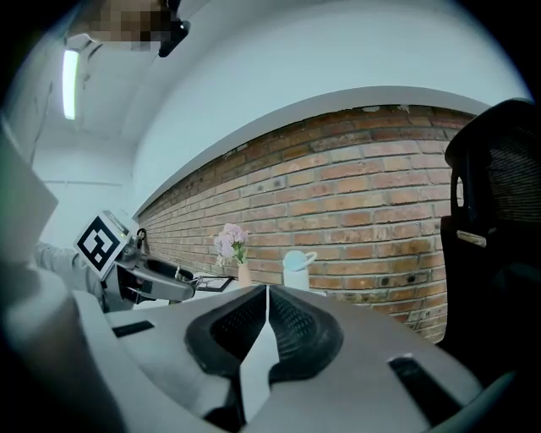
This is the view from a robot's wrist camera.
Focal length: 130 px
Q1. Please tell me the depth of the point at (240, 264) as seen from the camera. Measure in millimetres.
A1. 508mm

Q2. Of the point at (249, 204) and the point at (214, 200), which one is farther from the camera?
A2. the point at (214, 200)

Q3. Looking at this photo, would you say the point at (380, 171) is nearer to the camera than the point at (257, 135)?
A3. yes

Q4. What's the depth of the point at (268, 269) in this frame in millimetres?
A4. 543mm

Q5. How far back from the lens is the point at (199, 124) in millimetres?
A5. 551mm

